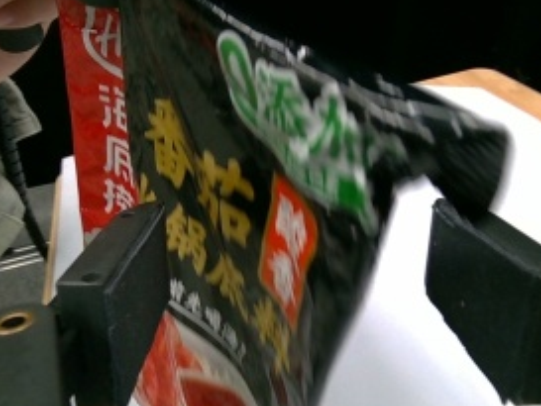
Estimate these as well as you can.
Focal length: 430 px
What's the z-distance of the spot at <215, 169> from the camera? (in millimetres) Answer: 111
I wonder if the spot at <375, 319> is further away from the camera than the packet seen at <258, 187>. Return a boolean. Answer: True
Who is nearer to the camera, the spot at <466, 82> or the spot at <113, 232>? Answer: spot at <113, 232>
